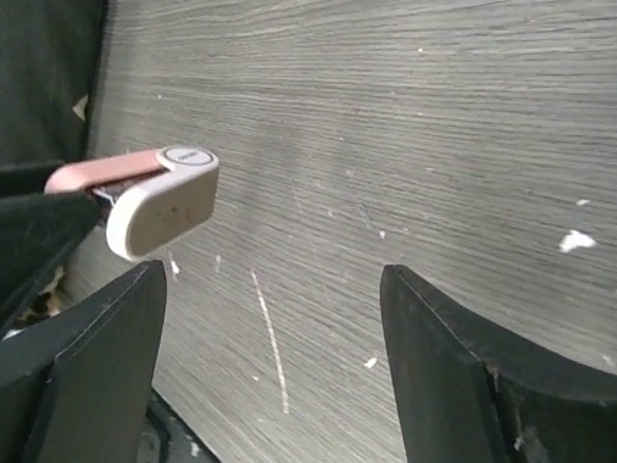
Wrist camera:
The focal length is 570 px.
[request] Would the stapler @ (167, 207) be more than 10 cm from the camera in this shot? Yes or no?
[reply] yes
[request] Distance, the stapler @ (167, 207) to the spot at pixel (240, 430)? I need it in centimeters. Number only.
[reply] 18.4
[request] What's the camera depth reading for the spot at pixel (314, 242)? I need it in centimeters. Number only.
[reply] 28.2
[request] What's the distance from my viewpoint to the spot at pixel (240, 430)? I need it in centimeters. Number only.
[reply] 33.7
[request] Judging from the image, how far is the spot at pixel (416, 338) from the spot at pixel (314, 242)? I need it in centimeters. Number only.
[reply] 16.6
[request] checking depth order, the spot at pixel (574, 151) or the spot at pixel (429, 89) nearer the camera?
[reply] spot at pixel (574, 151)
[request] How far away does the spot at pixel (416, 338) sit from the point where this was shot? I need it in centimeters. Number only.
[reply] 11.7
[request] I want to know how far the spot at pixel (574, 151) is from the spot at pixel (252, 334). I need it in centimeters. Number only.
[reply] 20.3
